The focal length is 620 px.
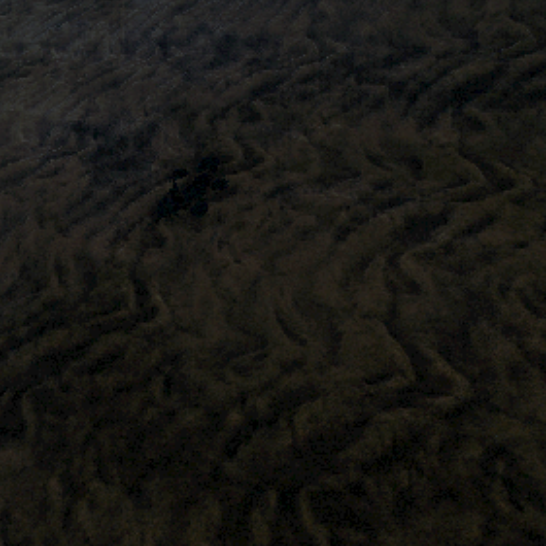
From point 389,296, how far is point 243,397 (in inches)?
34.4

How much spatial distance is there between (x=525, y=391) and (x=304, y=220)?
56.6 inches

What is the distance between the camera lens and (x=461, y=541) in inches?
87.2

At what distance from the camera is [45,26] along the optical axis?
6.64 metres

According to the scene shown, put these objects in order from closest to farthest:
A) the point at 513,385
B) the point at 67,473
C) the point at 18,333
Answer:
the point at 67,473 → the point at 513,385 → the point at 18,333

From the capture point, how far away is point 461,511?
7.50ft

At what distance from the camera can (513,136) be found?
3.96 m

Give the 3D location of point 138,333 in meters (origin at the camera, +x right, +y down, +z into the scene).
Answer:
(-0.69, 0.31, 3.07)

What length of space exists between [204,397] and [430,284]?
3.90 feet

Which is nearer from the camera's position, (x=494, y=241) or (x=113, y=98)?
(x=494, y=241)

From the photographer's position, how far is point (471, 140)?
13.1ft

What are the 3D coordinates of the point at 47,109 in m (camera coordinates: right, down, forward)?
(-1.94, -1.40, 5.18)

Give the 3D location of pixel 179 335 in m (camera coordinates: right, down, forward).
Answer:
(-0.47, 0.31, 3.05)

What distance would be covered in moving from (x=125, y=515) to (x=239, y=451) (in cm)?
53

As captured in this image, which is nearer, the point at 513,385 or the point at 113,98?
the point at 513,385

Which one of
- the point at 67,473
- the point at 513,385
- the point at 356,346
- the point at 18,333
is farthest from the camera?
the point at 18,333

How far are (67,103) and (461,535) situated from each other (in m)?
4.45

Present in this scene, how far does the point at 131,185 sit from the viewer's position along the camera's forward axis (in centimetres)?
411

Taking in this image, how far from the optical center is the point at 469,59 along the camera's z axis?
458cm

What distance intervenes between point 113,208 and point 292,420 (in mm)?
2004

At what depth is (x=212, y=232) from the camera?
3.63 metres

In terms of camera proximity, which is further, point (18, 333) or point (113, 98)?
point (113, 98)

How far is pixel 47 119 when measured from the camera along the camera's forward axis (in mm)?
5032
